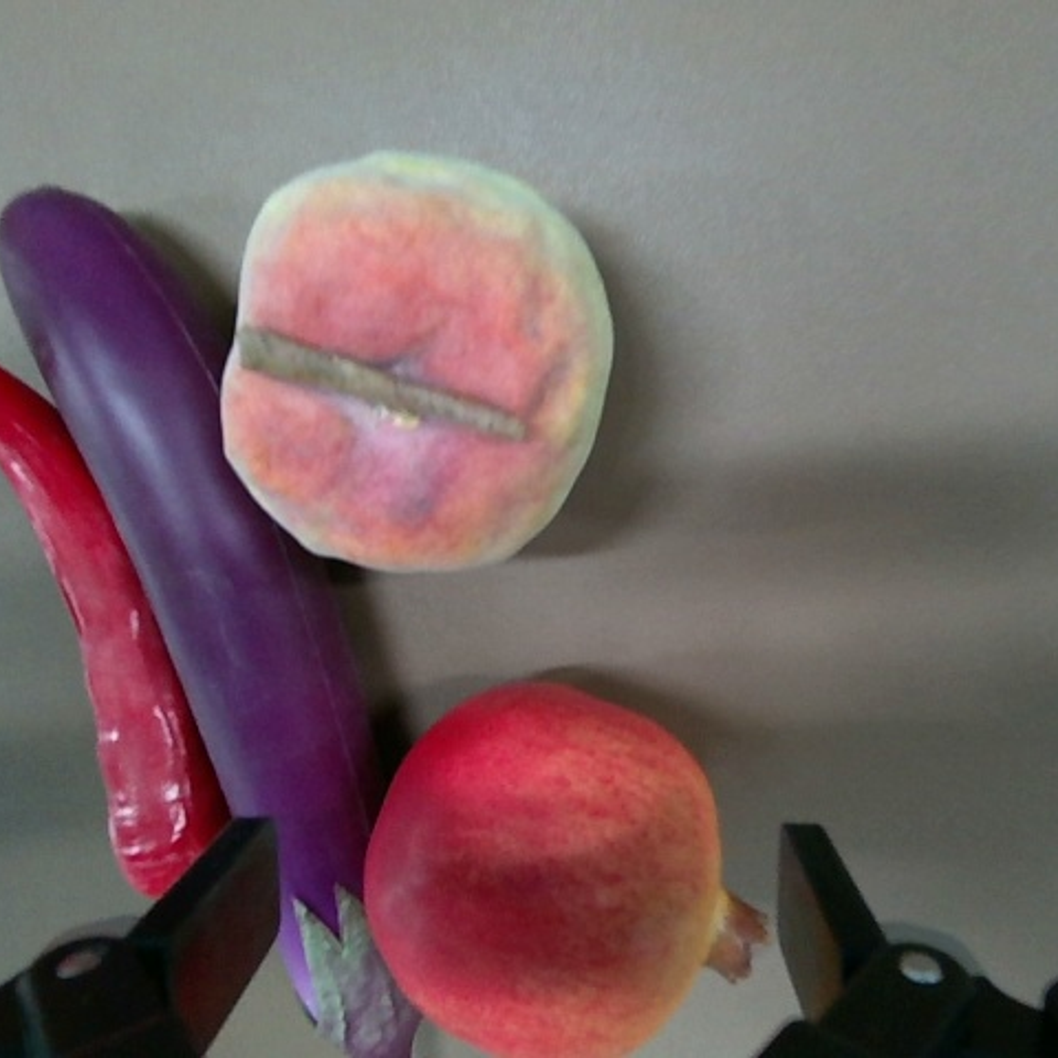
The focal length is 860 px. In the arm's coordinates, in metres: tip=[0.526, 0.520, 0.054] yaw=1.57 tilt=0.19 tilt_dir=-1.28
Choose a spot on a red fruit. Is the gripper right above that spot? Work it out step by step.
Red fruit: at (543, 869)
Going straight down, the gripper lands at: (535, 842)
Offset right in the picture ≈ 0.004 m
Offset up in the picture ≈ 0.000 m
Picture right, in the arm's axes = (cos(yaw), sin(yaw)) = (cos(1.57), sin(1.57)) = (0.001, 1.000)
Picture up, in the arm's axes = (-sin(yaw), cos(yaw)) = (-1.000, 0.001)
Move = offset right × picture right + offset up × picture up = 0.004 × (0.001, 1.000) + 0.000 × (-1.000, 0.001) = (0.000, 0.004) m
New position = tip + move = (0.526, 0.520) + (0.000, 0.004) = (0.526, 0.524) m
Distance to move = √(0.000² + 0.004²) = 0.004 m
Lined up (within 0.02 m)? 0.004 < 0.02, so yes
